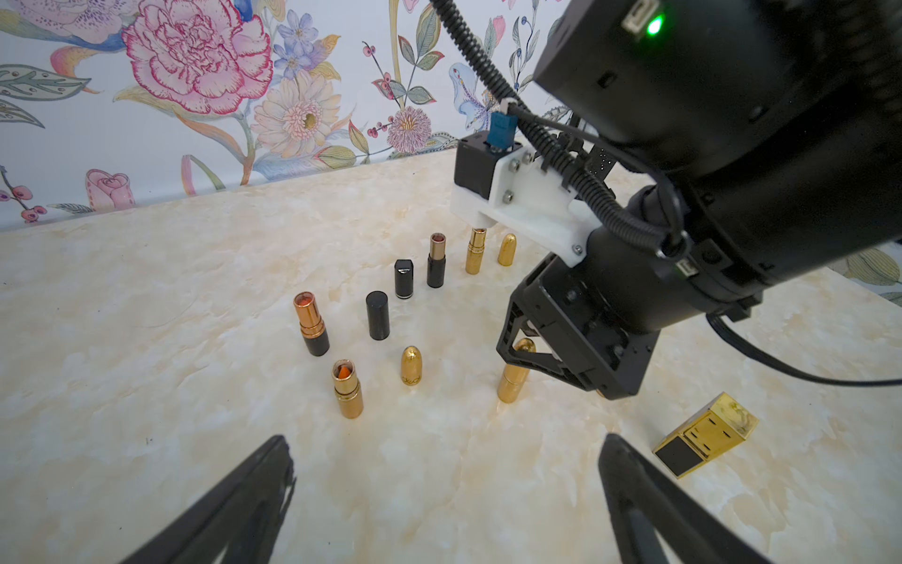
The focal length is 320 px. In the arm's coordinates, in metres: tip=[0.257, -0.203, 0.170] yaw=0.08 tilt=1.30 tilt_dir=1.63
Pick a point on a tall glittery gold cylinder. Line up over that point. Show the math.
Tall glittery gold cylinder: pixel (509, 386)
Going straight down, the gripper lands at: (425, 556)
Error right in the image: about 0.064 m
Error up in the image: about 0.101 m
Image right, in the arm's axes = (cos(yaw), sin(yaw)) = (cos(0.08), sin(0.08)) = (0.997, 0.080)
Image up, in the arm's axes = (-sin(yaw), cos(yaw)) = (-0.080, 0.997)
Move = error right * image right + error up * image up = 0.064 * (0.997, 0.080) + 0.101 * (-0.080, 0.997) = (0.056, 0.106) m
Goal = tip + move = (0.257, -0.203) + (0.056, 0.106) = (0.313, -0.097) m
Length of the move = sqrt(0.056^2 + 0.106^2) = 0.120 m
Lined up before moving (within 0.02 m)? 0.120 >= 0.02, so no
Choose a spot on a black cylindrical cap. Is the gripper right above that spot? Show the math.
Black cylindrical cap: pixel (377, 300)
Going straight down, the gripper lands at: (425, 556)
Error right in the image: about -0.054 m
Error up in the image: about 0.164 m
Image right, in the arm's axes = (cos(yaw), sin(yaw)) = (cos(0.08), sin(0.08)) = (0.997, 0.080)
Image up, in the arm's axes = (-sin(yaw), cos(yaw)) = (-0.080, 0.997)
Move = error right * image right + error up * image up = -0.054 * (0.997, 0.080) + 0.164 * (-0.080, 0.997) = (-0.067, 0.159) m
Goal = tip + move = (0.257, -0.203) + (-0.067, 0.159) = (0.190, -0.044) m
Length of the move = sqrt((-0.067)^2 + 0.159^2) = 0.173 m
Lined up (within 0.02 m)? 0.173 >= 0.02, so no
